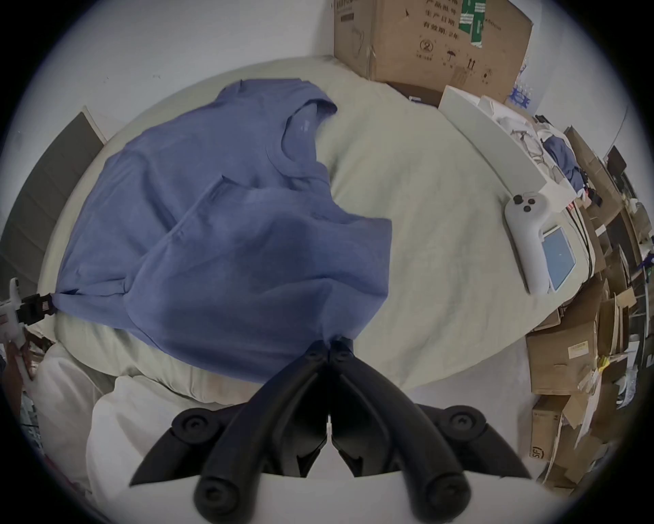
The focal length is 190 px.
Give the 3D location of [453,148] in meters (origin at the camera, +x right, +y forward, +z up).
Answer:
(0.186, 0.214, 0.167)

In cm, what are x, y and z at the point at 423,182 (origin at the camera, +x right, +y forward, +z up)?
(10.3, 17.9, 8.5)

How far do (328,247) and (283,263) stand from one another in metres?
0.034

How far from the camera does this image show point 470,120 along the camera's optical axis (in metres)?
0.213

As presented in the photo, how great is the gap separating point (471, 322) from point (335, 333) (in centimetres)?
11.1

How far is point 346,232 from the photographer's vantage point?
0.128 metres

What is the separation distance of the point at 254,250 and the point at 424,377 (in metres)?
0.153

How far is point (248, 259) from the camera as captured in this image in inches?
5.28

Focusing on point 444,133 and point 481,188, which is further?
point 444,133

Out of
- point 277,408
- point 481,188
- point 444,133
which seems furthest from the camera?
point 444,133

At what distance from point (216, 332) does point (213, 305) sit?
0.019 metres

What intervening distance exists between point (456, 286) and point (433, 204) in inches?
3.26

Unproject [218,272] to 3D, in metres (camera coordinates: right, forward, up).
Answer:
(-0.079, 0.128, -0.007)

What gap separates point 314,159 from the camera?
0.593 ft

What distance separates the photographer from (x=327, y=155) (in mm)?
193

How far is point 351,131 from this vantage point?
0.216 m

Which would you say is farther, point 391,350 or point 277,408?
point 391,350

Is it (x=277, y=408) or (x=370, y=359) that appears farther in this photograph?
(x=370, y=359)

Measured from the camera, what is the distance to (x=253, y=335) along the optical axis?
11.7 cm

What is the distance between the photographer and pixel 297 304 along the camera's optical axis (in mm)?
122

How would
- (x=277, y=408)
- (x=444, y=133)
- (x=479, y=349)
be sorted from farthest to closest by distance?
1. (x=444, y=133)
2. (x=479, y=349)
3. (x=277, y=408)

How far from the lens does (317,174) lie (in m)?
0.169

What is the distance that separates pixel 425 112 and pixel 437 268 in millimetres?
334
